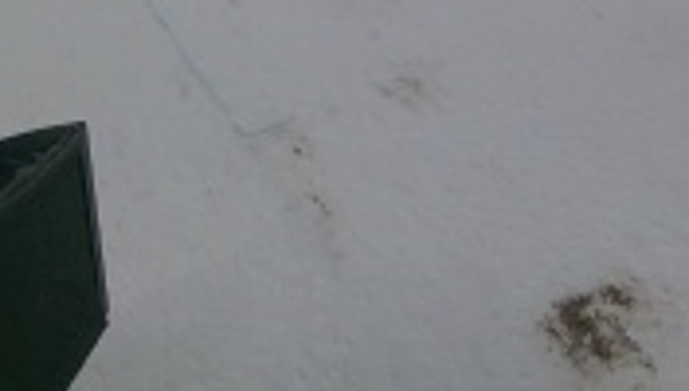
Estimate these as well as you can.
- In this picture, how far from the camera is the spot at pixel (655, 80)? (in mm) Answer in JSON.
- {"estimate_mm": 218}
- Give me the depth of the spot at pixel (287, 346). (in mm) Answer in JSON.
- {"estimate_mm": 171}
- Given 300 mm, is the spot at pixel (432, 248) nearer the camera than that? Answer in JSON.
- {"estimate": true}
- How far away does the spot at pixel (518, 314) sit from the point where this was shot? (in mm) Answer in JSON.
- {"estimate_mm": 177}
- Identify the one closer to the camera: the spot at pixel (510, 334) or the spot at pixel (33, 240). Answer in JSON.
- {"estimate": "spot at pixel (33, 240)"}
- For the log: distance between the spot at pixel (655, 80) and the spot at pixel (33, 240)? (in mm) Answer in JSON.
- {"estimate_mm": 179}
- So how far away from us is the spot at pixel (52, 357) in this picture? (in mm) Answer in JSON.
- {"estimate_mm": 86}
